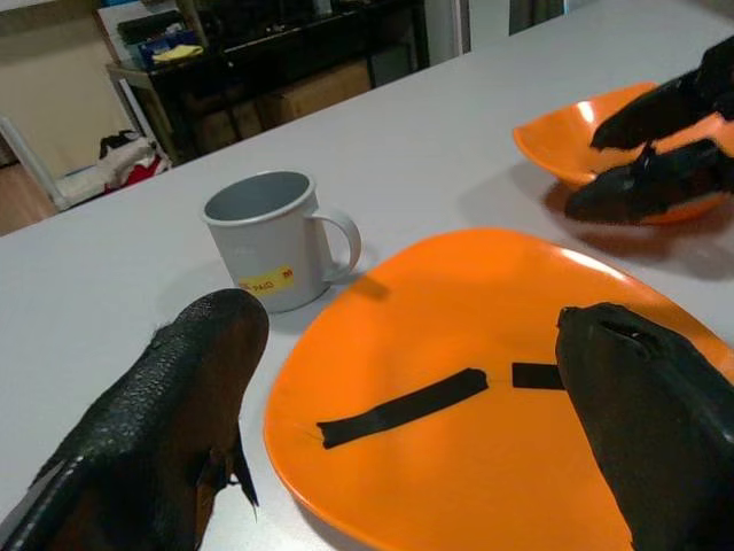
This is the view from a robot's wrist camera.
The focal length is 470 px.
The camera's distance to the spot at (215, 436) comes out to 7 cm.
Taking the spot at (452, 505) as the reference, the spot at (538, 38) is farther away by 65 cm.
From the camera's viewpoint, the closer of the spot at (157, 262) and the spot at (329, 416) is the spot at (329, 416).
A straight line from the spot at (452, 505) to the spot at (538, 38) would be 87 cm long.
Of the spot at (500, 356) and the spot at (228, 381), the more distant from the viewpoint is the spot at (500, 356).
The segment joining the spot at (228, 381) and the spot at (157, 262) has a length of 39 cm.
